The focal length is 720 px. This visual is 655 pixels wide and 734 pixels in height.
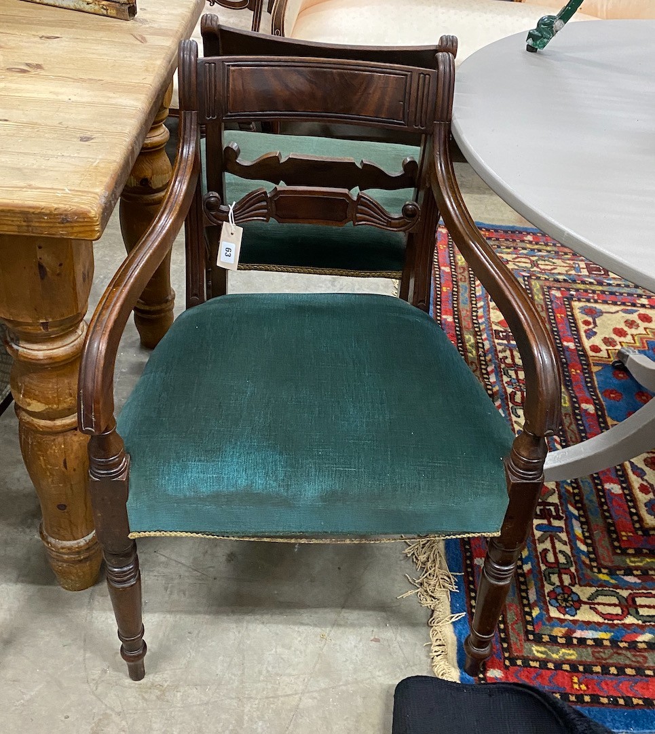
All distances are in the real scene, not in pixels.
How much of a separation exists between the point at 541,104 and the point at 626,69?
34 centimetres

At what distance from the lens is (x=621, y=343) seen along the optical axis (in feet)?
6.75

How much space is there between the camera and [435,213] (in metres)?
1.28

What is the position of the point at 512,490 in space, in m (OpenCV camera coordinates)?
(0.25, 0.17, 0.99)

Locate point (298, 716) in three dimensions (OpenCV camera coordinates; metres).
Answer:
(-0.05, 0.57, 1.19)

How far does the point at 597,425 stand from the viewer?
1778mm

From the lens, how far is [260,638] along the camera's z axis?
1.29 meters

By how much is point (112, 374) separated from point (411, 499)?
1.40ft

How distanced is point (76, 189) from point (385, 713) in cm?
94

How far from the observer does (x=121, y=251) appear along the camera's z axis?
2.32 metres

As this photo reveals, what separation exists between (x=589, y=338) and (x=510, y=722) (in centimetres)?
121

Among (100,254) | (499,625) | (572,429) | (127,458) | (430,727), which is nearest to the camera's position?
(127,458)

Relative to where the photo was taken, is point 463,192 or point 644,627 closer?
point 644,627

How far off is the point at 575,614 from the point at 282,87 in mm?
1085

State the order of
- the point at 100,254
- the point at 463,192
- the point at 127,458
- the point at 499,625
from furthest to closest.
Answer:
the point at 463,192 → the point at 100,254 → the point at 499,625 → the point at 127,458

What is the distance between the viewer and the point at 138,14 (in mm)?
1469

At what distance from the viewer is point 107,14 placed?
1413 millimetres

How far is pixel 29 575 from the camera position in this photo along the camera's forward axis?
4.46ft

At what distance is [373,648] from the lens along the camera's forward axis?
1.29 meters

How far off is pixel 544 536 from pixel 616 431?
266 millimetres

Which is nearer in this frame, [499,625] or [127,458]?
[127,458]

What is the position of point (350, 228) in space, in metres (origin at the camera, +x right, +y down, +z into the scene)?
(0.05, -0.28, 1.47)
